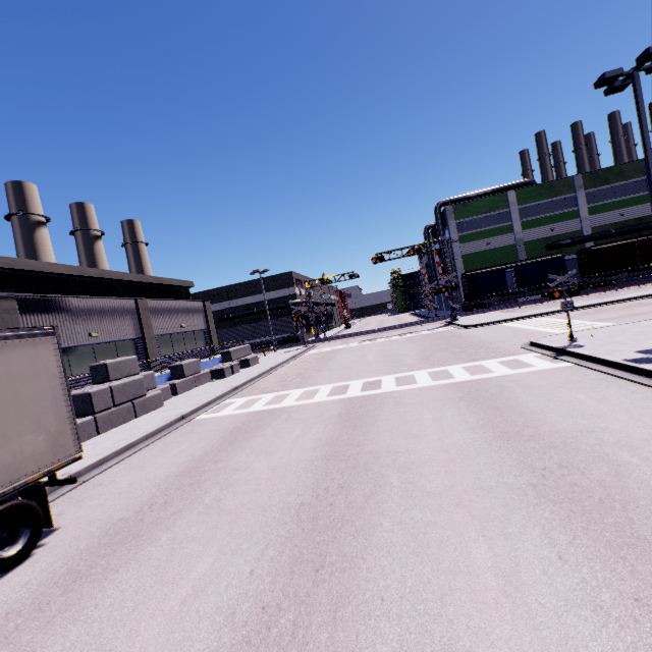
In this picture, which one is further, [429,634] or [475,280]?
[475,280]

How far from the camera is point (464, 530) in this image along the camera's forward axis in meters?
4.37

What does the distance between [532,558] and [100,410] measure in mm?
14966

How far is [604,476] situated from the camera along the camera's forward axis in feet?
16.1

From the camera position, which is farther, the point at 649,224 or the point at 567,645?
the point at 649,224

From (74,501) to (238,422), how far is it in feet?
16.7

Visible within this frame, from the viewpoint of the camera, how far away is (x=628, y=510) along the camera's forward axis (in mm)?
4152

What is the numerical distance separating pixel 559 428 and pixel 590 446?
0.91 m

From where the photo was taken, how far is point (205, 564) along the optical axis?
466 centimetres

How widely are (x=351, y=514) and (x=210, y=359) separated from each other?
2301 centimetres

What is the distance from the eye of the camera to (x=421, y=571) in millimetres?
3844

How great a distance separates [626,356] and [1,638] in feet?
48.4

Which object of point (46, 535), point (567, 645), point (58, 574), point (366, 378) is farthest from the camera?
point (366, 378)

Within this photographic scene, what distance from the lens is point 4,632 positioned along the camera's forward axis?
414 cm

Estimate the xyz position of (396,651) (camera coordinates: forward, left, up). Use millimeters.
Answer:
(3004, -652, -2999)

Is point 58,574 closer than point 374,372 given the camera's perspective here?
Yes

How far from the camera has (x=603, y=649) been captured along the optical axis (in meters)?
2.71

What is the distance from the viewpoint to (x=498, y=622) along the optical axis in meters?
3.08

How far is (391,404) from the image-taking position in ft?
34.4

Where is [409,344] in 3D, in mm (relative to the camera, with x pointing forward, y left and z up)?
(24391, -6212, -1410)

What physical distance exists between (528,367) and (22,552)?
1420 centimetres

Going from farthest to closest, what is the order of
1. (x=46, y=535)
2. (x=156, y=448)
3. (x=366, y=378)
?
(x=366, y=378) → (x=156, y=448) → (x=46, y=535)

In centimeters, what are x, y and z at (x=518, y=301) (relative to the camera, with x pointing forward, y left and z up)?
(4438, -2614, 340)
